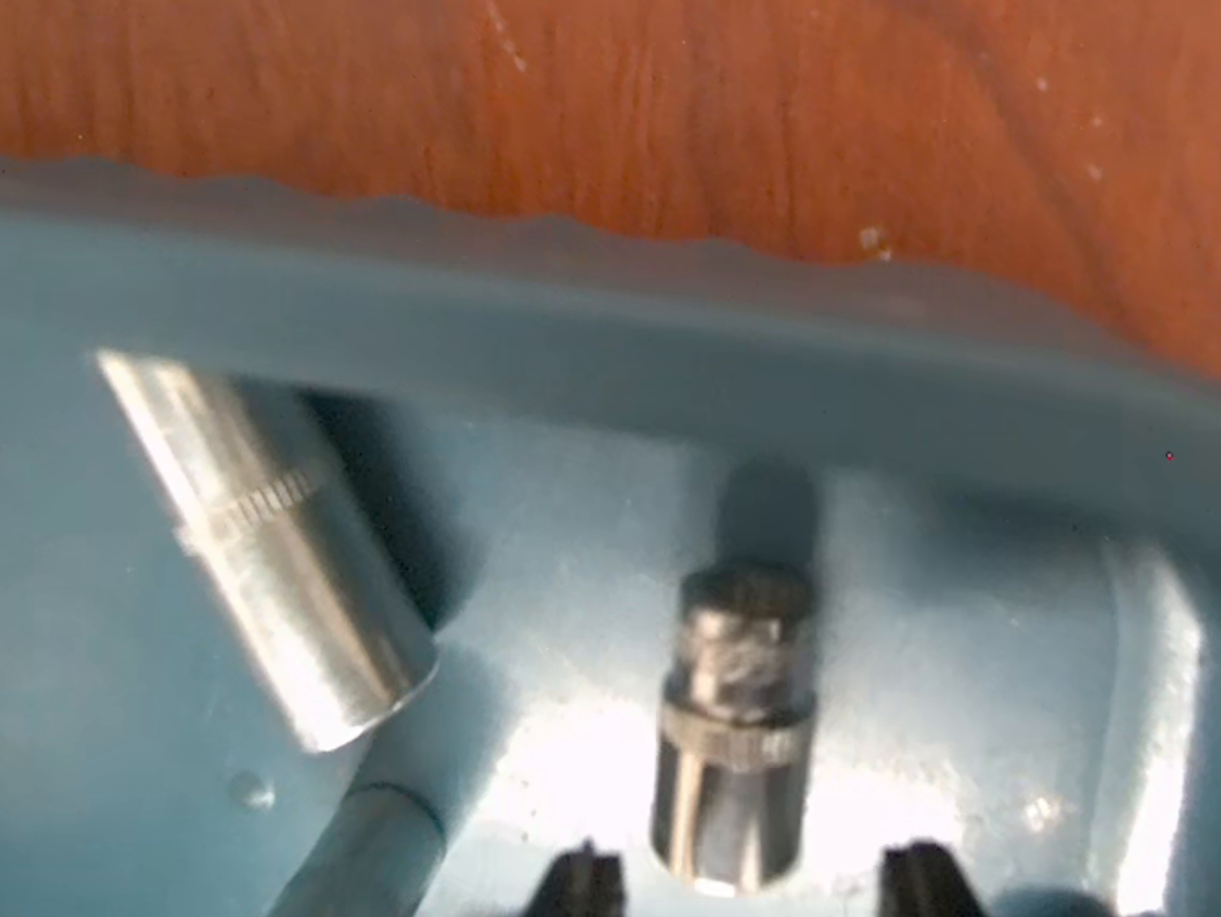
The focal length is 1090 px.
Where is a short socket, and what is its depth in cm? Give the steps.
Location: (731, 789)
Edge pixels: (719, 893), (751, 564)
Span in the image = √((751 − 719)² + (893 − 564)²) = 331 px
Physical span ≈ 3.3 cm
Distance = focal length × physical span / span in the image = 1090 × 3.3 / 331 = 10.9 cm
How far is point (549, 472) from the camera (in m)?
0.12
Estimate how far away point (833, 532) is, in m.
0.12
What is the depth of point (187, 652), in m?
0.13
